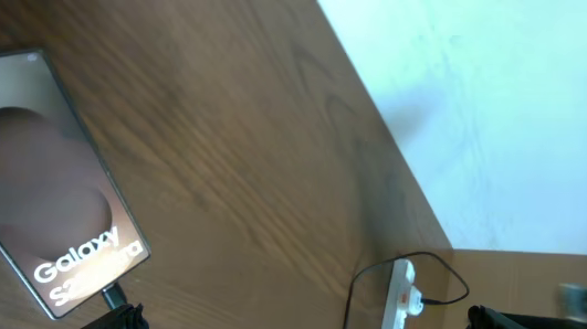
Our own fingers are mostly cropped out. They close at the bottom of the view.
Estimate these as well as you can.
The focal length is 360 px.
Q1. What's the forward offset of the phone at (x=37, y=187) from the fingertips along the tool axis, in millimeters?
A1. 135 mm.

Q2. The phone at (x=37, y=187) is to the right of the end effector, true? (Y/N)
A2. N.

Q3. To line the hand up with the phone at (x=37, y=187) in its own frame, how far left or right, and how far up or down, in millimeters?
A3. Left: 176 mm and down: 20 mm.

